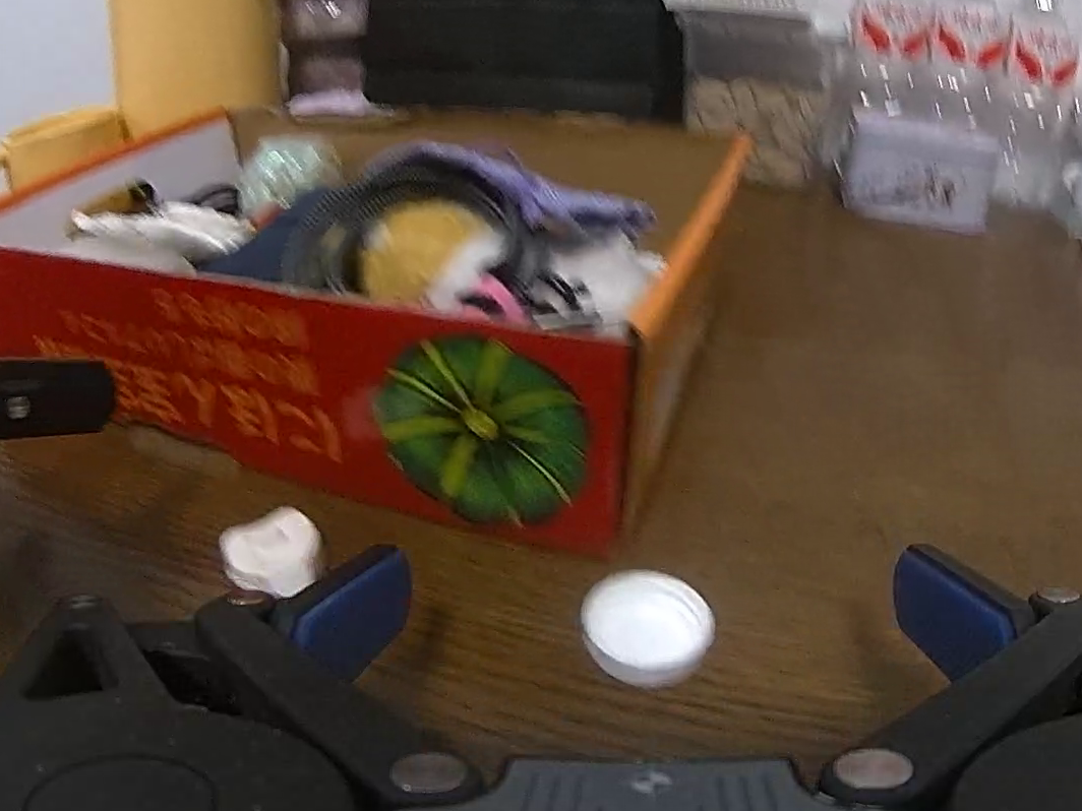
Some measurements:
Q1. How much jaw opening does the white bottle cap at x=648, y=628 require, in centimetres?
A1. 3 centimetres

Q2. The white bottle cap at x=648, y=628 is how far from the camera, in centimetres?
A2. 17 centimetres

